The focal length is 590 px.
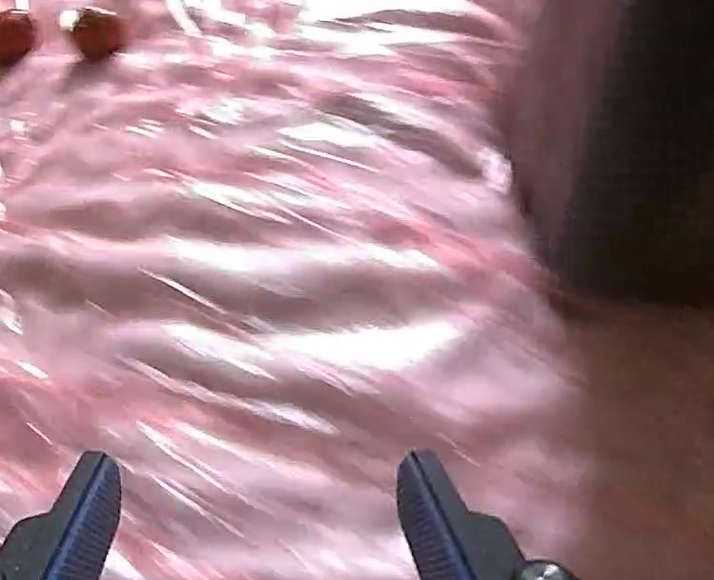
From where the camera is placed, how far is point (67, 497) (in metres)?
0.091

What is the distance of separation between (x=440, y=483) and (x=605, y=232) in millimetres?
128

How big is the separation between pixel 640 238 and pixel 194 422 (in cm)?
16.3

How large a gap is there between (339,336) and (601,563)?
0.114 metres

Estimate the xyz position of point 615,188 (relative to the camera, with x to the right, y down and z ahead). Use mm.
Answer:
(85, -33, 176)

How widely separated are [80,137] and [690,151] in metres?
0.253

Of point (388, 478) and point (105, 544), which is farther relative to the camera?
point (388, 478)

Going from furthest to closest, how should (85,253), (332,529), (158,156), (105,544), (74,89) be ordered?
1. (74,89)
2. (158,156)
3. (85,253)
4. (332,529)
5. (105,544)

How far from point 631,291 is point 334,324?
0.385 ft

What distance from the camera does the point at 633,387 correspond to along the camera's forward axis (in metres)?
0.191

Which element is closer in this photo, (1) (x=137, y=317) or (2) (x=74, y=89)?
(1) (x=137, y=317)

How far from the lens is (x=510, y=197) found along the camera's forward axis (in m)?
0.243

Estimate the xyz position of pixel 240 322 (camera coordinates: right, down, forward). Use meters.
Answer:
(-0.039, 0.011, 0.197)

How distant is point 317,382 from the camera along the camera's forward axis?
0.612ft

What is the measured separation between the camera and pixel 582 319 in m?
0.207

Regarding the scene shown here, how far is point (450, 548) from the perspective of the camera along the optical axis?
0.286 ft

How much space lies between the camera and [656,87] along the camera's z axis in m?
0.140

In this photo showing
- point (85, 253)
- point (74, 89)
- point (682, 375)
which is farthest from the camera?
point (74, 89)

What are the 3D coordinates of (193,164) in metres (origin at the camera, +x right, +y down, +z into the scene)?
(-0.068, -0.054, 0.237)

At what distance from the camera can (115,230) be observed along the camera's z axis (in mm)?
220

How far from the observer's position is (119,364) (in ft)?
0.621

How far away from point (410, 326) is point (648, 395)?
9.1 centimetres

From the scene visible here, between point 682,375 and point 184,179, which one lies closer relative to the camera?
point 682,375
